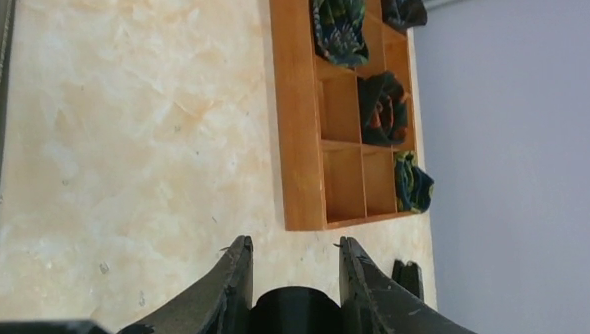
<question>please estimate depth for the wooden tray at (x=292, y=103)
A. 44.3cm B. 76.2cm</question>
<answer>A</answer>
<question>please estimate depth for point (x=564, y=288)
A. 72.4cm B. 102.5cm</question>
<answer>A</answer>
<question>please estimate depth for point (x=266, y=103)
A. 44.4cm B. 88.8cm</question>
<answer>A</answer>
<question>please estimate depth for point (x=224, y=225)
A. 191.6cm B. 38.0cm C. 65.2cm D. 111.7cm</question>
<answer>B</answer>
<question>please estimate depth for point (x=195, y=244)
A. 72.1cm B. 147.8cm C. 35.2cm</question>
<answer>C</answer>
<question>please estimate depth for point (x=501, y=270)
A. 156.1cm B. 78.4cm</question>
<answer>B</answer>
